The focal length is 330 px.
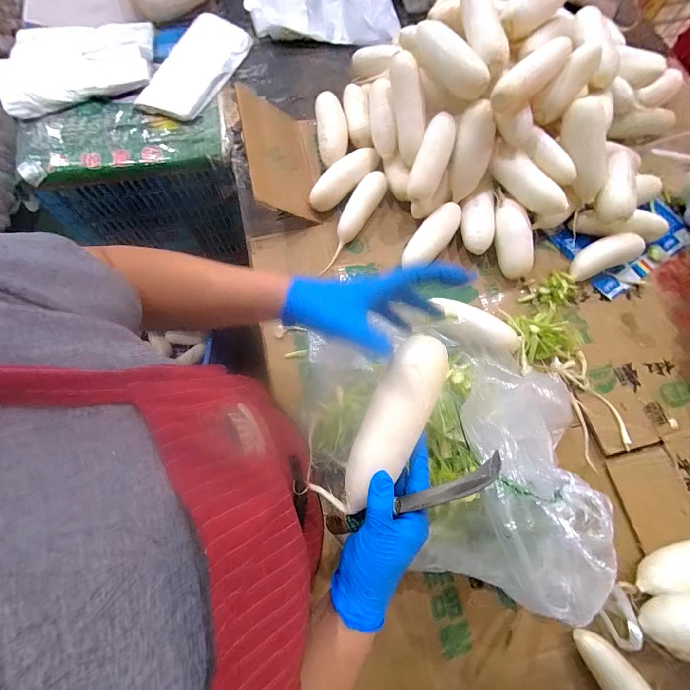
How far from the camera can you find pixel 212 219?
2.993 ft

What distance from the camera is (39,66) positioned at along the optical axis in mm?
749

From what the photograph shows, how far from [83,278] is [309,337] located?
32.8 cm

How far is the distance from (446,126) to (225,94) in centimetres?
53.7

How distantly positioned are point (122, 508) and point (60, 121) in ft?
3.080

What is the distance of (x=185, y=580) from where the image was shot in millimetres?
202

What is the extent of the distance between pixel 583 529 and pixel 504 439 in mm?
110

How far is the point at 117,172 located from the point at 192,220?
20.6cm

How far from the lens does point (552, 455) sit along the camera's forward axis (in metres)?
0.439

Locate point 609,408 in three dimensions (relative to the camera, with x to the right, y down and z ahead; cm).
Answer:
(44.4, 10.7, 55.0)

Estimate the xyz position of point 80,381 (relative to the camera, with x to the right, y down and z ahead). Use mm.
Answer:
(-151, 21, 187)

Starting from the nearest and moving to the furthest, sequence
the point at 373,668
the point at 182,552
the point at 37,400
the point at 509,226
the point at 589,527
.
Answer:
the point at 37,400 < the point at 182,552 < the point at 589,527 < the point at 373,668 < the point at 509,226

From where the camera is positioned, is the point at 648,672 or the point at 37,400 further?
the point at 648,672

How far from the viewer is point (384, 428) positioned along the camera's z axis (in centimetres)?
30.9

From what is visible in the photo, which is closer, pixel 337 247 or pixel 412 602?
pixel 412 602

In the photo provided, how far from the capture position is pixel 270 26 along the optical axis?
0.808 meters

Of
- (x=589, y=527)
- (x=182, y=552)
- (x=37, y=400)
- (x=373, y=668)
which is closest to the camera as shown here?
(x=37, y=400)

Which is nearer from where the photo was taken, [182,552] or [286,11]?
[182,552]

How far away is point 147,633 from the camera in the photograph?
175 mm

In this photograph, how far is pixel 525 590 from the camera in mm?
353

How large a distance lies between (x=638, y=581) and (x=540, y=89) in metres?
0.786

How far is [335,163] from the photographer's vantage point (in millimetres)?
644

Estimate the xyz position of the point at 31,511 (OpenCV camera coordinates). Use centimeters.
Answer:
(-14.6, 7.7, 15.2)
